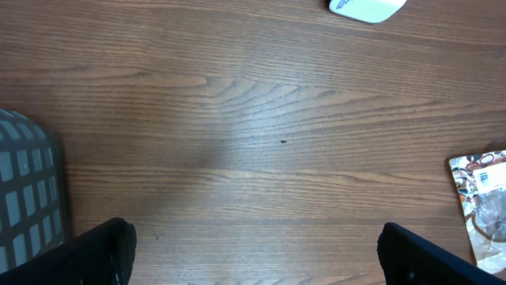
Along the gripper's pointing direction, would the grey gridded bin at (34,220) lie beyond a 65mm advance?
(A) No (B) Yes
B
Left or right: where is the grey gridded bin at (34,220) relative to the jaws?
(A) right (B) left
B
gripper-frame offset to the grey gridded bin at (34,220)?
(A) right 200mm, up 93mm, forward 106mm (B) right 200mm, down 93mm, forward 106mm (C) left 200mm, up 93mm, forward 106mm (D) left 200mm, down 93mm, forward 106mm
D
